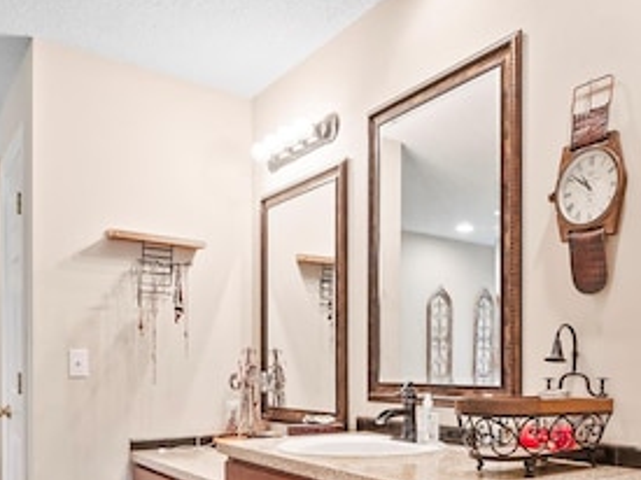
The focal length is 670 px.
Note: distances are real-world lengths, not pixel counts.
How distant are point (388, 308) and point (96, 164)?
1.53 meters

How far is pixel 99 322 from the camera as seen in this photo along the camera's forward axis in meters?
3.13

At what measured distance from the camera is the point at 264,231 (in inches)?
135

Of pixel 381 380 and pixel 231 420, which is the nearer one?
pixel 381 380

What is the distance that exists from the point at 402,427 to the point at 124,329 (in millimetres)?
1514

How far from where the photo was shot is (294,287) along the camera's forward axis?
3090mm

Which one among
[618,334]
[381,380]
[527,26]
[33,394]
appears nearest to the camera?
[618,334]

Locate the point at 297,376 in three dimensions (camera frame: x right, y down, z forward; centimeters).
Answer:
(-9, 62, 300)

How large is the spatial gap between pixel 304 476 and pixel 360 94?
5.22 ft

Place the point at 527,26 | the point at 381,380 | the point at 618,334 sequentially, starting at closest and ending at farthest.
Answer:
the point at 618,334
the point at 527,26
the point at 381,380

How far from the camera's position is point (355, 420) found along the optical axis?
257cm

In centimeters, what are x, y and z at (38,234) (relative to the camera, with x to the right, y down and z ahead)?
(-114, 0, 307)

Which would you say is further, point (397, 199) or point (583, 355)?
point (397, 199)

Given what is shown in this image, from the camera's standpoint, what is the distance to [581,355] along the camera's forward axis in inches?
64.9

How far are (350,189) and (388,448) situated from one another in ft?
3.66

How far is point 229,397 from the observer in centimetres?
336

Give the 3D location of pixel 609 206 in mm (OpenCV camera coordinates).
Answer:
(715, -85, 1592)

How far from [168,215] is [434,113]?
1533mm

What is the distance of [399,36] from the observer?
2559 mm

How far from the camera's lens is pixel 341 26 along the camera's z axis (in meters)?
2.89

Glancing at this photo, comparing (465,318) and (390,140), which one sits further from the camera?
(390,140)

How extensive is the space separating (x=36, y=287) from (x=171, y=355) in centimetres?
62

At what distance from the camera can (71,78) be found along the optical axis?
3.24 m
